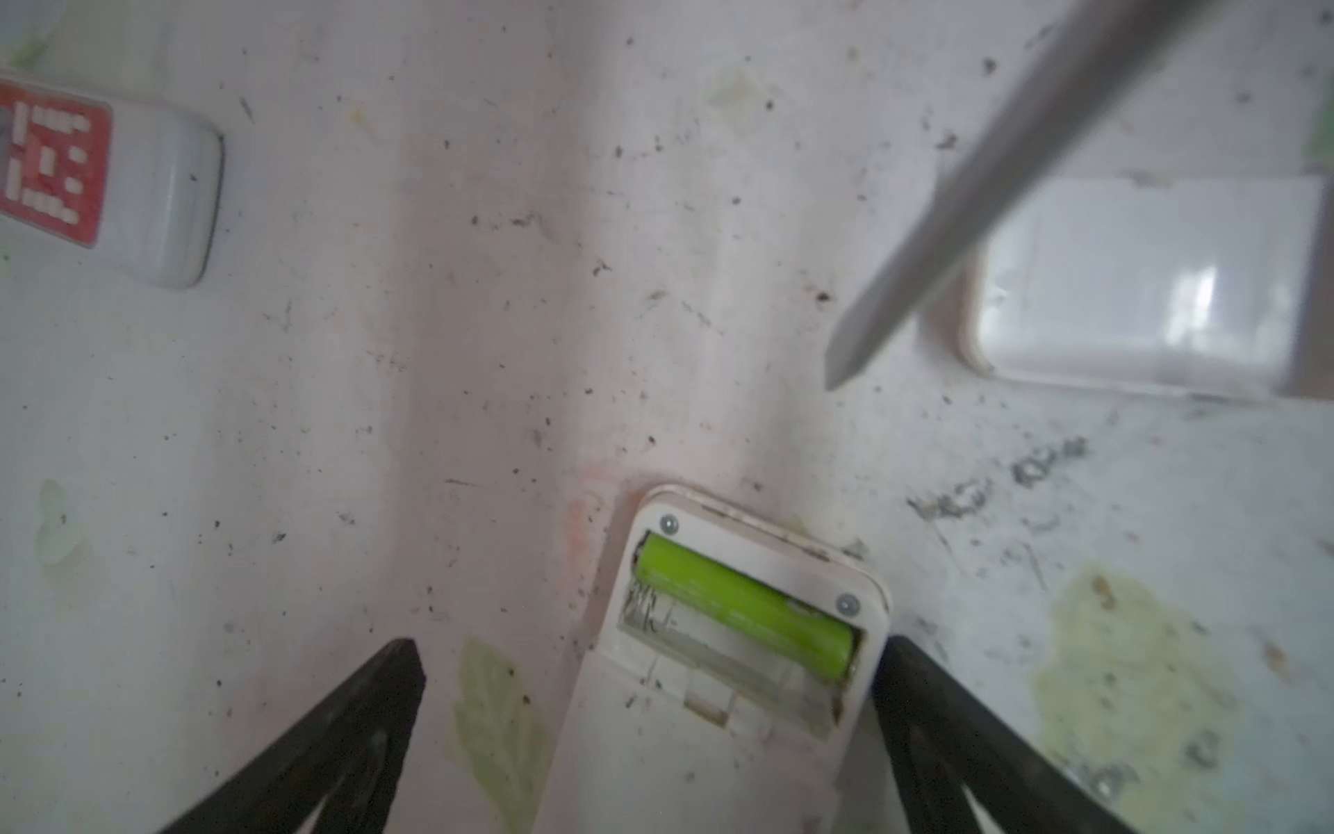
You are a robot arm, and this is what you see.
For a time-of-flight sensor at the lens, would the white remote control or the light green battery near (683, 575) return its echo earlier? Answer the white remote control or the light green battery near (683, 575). the light green battery
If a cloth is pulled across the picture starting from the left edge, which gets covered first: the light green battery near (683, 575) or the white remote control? the white remote control
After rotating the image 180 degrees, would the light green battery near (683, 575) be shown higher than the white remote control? yes
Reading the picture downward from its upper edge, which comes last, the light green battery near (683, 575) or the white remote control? the light green battery
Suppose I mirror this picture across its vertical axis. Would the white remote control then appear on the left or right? right
